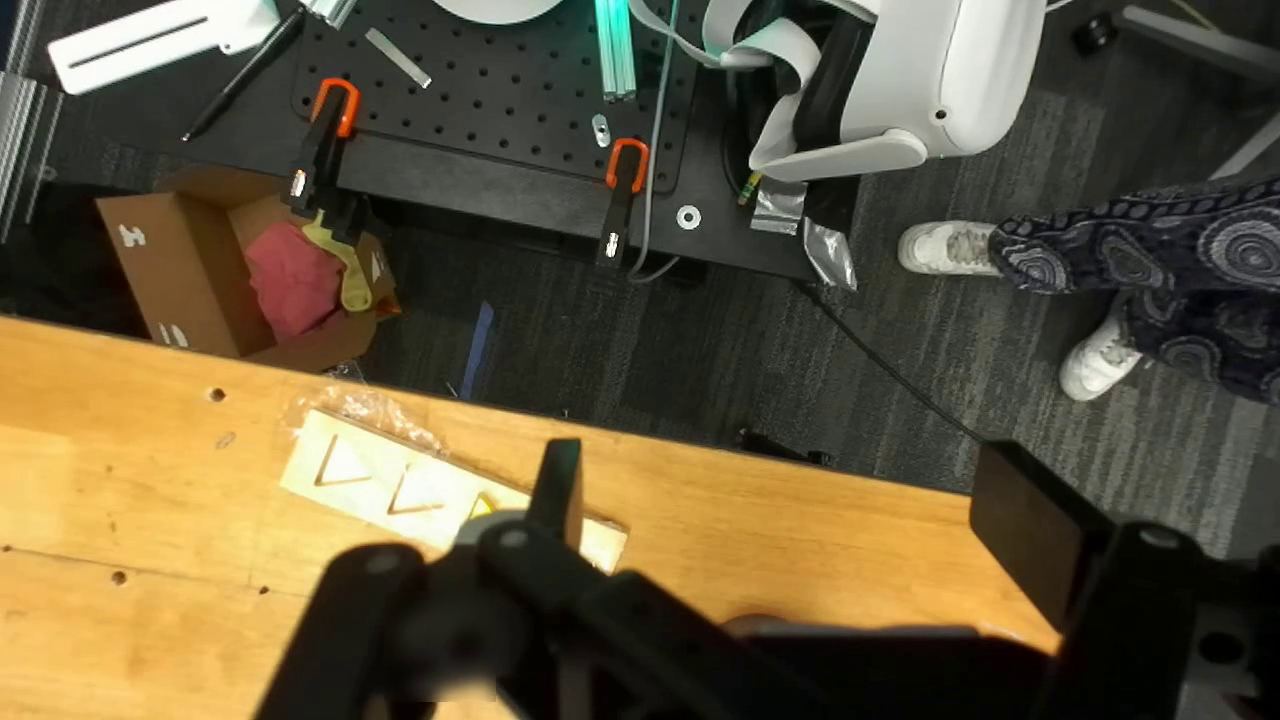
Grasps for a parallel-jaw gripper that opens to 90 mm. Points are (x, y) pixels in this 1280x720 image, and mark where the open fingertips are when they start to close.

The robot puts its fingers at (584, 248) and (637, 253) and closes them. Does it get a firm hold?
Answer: Yes

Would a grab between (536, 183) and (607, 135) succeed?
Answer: No

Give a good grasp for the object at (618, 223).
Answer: [[596, 201], [646, 206]]

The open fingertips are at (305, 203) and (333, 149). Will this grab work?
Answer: No

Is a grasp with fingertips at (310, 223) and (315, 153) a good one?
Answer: No

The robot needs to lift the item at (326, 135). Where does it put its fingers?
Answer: [[281, 153], [360, 172]]

